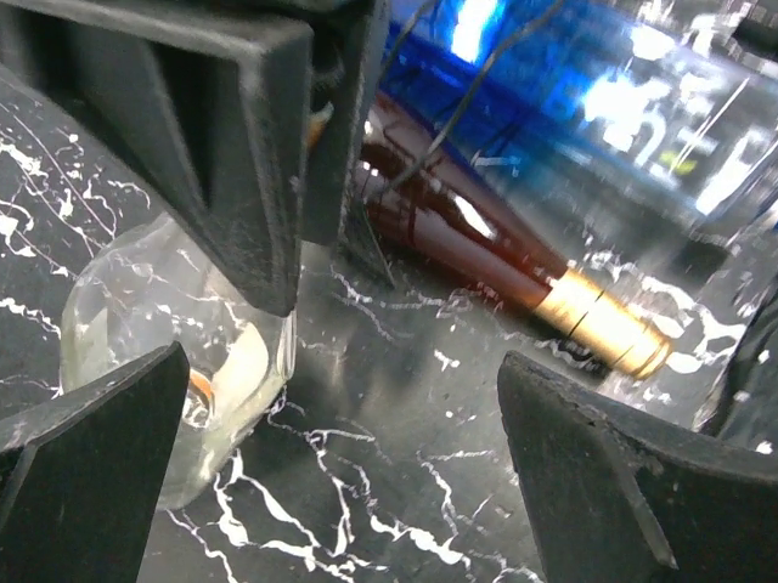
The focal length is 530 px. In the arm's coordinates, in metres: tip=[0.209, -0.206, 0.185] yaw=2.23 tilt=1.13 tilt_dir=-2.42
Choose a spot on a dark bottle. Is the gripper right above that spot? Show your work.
Dark bottle: at (444, 215)
Spot straight below the gripper: (380, 395)
Gap right in the picture ≈ 0.039 m
Gap up in the picture ≈ 0.088 m
Picture right, in the arm's axes = (cos(yaw), sin(yaw)) = (cos(2.23), sin(2.23)) = (-0.612, 0.790)
Picture up, in the arm's axes = (-sin(yaw), cos(yaw)) = (-0.790, -0.612)
Move = gap right × picture right + gap up × picture up = 0.039 × (-0.612, 0.790) + 0.088 × (-0.790, -0.612) = (-0.093, -0.023) m
Target = tip + move = (0.209, -0.206) + (-0.093, -0.023) = (0.116, -0.229) m
Distance to move = √((-0.093)² + (-0.023)²) = 0.096 m
Lined up (within 0.02 m)? 0.096 ≥ 0.02, so no
